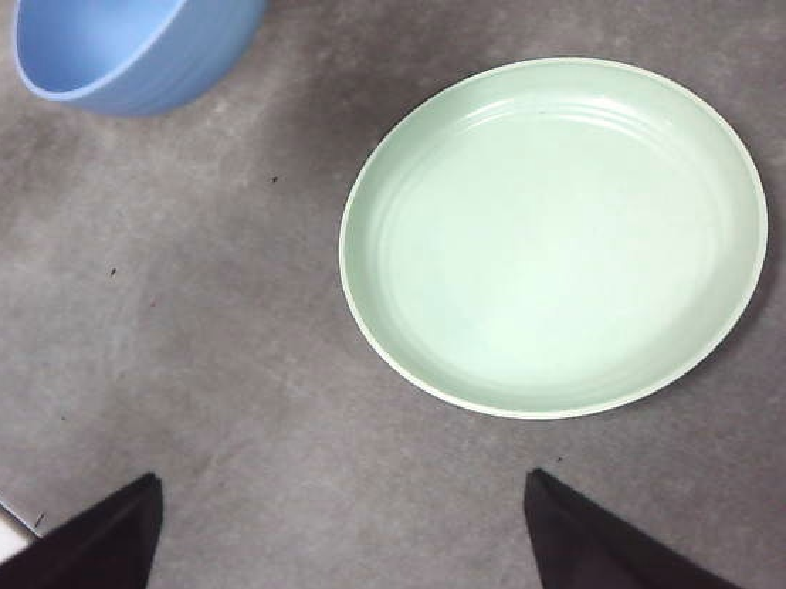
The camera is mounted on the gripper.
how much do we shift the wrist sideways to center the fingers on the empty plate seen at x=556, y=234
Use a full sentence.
Seen from the wrist camera, the empty plate seen at x=556, y=234 is offset from the fingertips by 11.1 centimetres right.
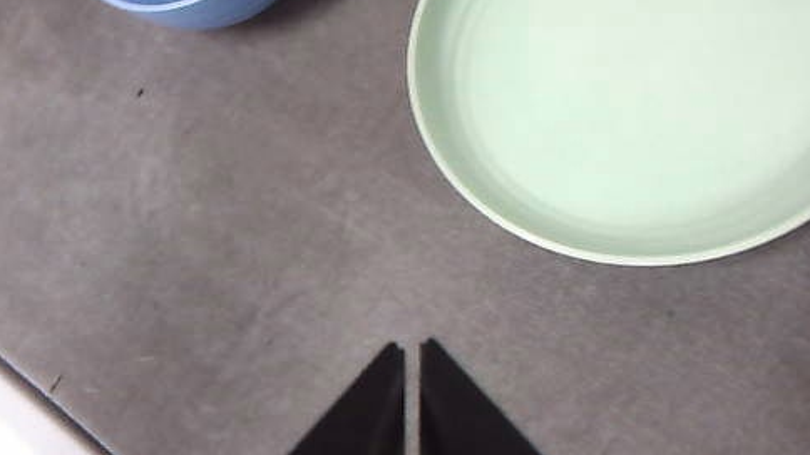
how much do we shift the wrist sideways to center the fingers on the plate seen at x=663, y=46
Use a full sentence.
Seen from the wrist camera, the plate seen at x=663, y=46 is offset from the fingertips by 11.2 centimetres right.
